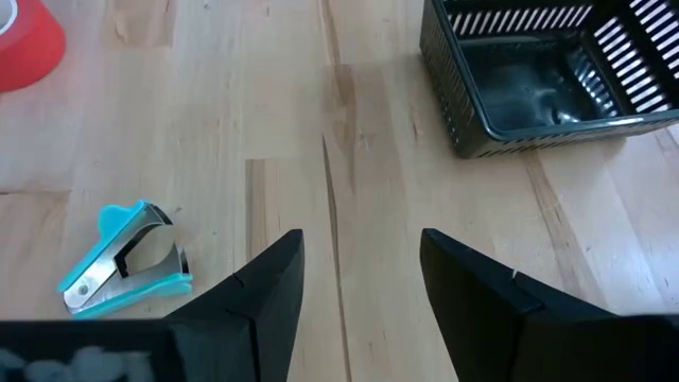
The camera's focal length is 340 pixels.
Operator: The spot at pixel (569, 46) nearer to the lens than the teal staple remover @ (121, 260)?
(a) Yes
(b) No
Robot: b
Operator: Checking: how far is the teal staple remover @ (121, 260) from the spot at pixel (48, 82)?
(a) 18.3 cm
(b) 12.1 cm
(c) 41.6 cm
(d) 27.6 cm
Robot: b
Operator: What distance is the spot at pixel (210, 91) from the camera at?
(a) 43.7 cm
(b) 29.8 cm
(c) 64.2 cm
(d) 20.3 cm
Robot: d
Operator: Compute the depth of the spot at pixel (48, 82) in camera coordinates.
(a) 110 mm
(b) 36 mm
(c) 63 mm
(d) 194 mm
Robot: d
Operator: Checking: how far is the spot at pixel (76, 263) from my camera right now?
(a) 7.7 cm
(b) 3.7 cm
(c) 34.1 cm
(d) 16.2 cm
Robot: d
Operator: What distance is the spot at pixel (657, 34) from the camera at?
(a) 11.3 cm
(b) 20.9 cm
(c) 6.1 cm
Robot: b
